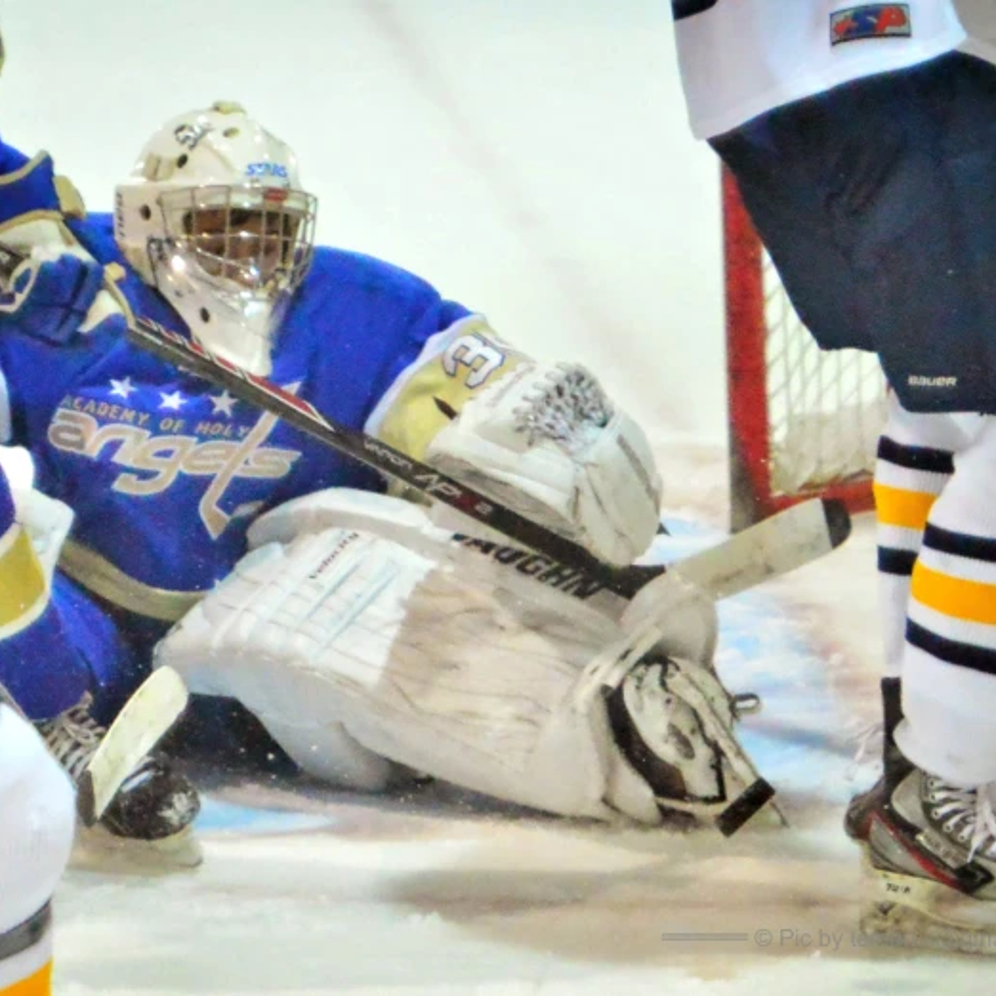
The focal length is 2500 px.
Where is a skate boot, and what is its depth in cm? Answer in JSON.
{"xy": [958, 865], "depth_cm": 245.4}
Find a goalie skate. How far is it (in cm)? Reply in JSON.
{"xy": [687, 741], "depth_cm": 278.6}
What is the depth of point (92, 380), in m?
3.07
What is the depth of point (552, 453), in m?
2.96
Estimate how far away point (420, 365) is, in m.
3.16
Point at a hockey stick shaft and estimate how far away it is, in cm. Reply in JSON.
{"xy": [403, 466], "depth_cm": 296.1}
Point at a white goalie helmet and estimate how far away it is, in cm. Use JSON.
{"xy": [220, 229], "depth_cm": 306.9}
